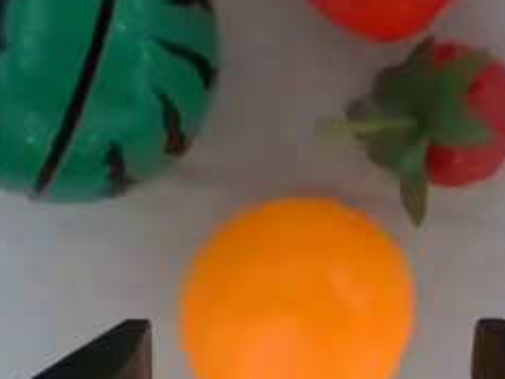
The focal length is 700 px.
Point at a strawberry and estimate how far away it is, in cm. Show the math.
Location: (441, 118)
Edges: (386, 168), (502, 66)
Apparent size = √((502 − 386)² + (168 − 66)²) = 154 px
Real size ≈ 3.3 cm
Depth = focal length × real size / apparent size = 700 × 3.3 / 154 = 15.0 cm
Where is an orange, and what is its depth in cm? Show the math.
Location: (298, 294)
Edges: (180, 315), (414, 315)
Apparent size = 414 − 180 = 234 px
Real size ≈ 5.2 cm
Depth = focal length × real size / apparent size = 700 × 5.2 / 234 = 15.6 cm
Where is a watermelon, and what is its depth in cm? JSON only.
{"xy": [56, 18], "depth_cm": 11.3}
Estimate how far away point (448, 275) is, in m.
0.182
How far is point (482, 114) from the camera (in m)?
0.144
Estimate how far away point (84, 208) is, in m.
0.182
